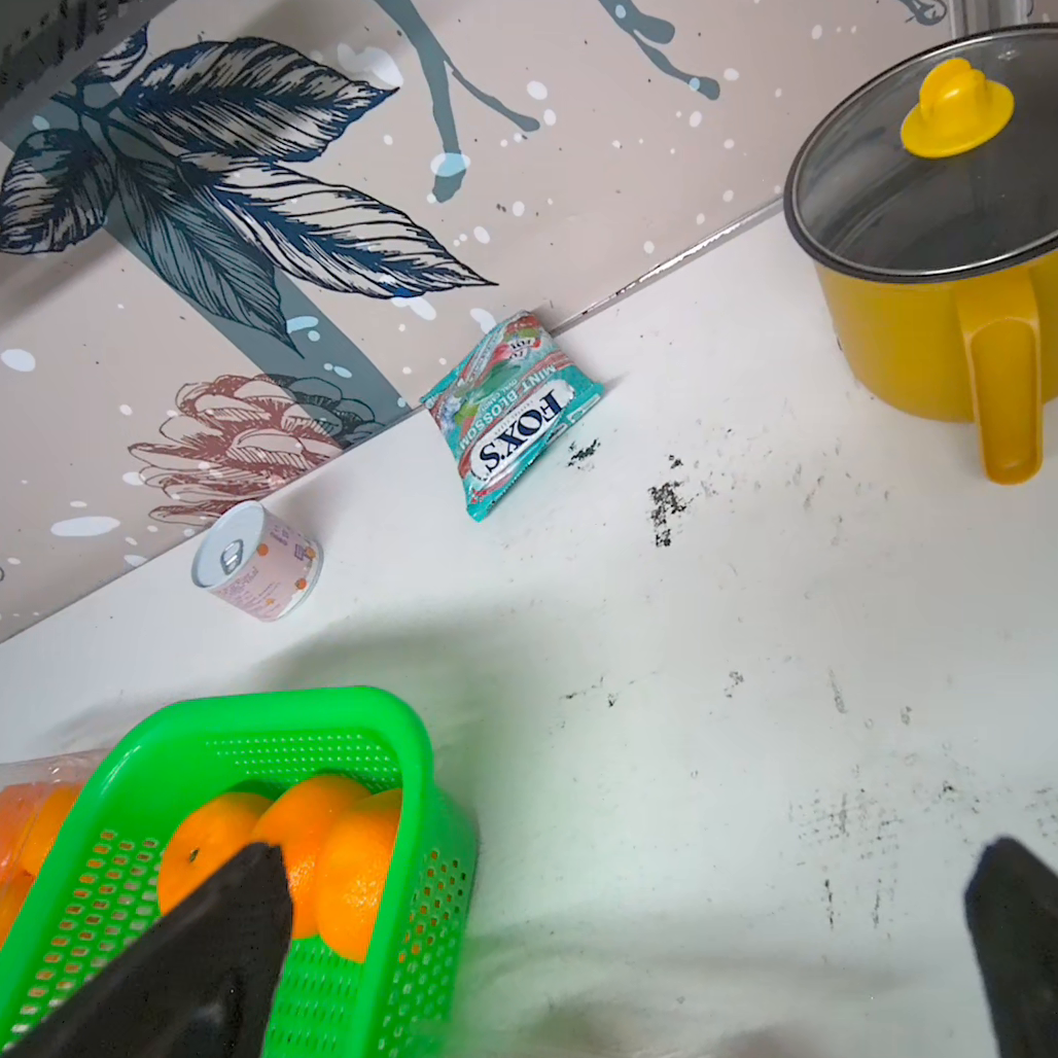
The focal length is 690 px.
Rotate this picture by 180°. Which side is the lid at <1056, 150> on relative to the orange at <356, 854>, left or right?
Answer:
Left
If this photo were printed on thin paper, held up to a light and viewed from the back, on which side would the orange at <356, 854> be: left or right?
Answer:
Right
